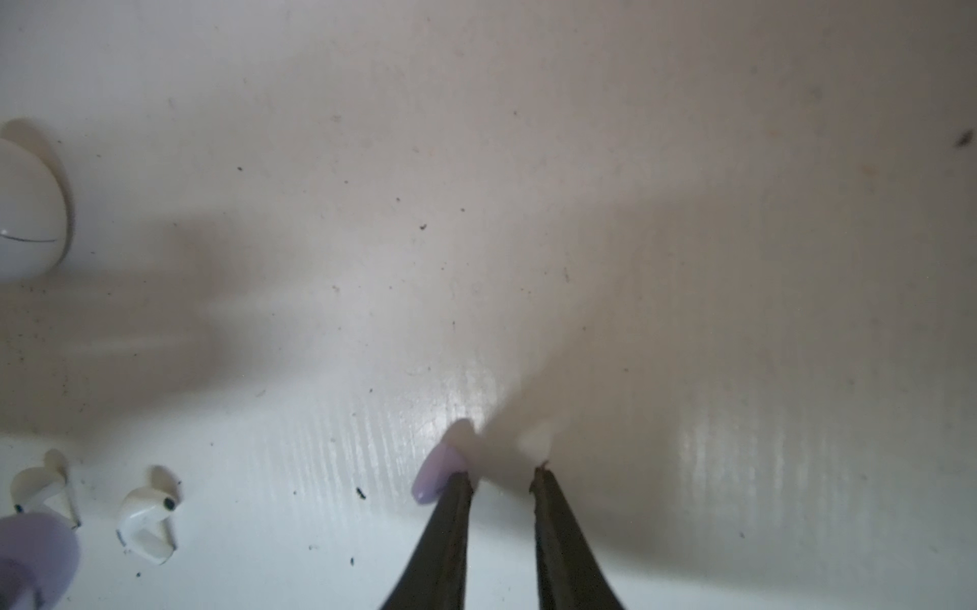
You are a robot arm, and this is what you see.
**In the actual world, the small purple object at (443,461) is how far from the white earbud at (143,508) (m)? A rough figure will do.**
around 0.12 m

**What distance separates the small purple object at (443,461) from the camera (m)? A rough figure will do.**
around 0.11 m

